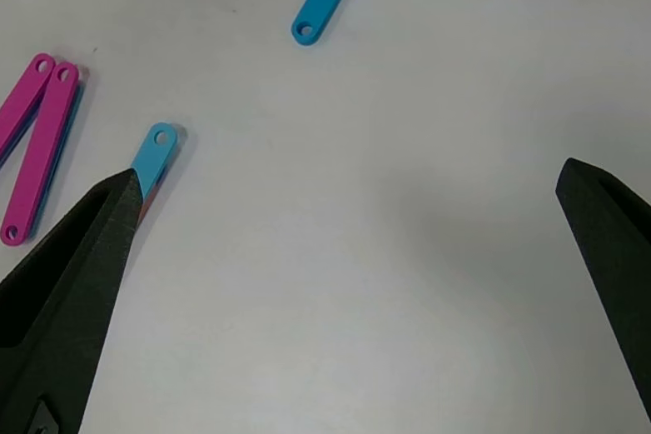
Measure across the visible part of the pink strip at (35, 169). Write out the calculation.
Actual size ~ 12.9 cm
Opposite edges: (11, 245), (70, 63)
Size in pixels = sqrt((70 - 11)**2 + (245 - 63)**2) = 191 px
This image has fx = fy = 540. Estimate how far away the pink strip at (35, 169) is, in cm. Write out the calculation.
Distance from the camera = focal length * actual size / size in pixels = 540 * 12.9 / 191 = 36.5 cm
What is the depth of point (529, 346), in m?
0.28
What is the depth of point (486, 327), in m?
0.29
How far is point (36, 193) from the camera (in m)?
0.36
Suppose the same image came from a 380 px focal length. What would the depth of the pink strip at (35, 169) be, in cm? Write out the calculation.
Distance from the camera = focal length * actual size / size in pixels = 380 * 12.9 / 191 = 25.7 cm
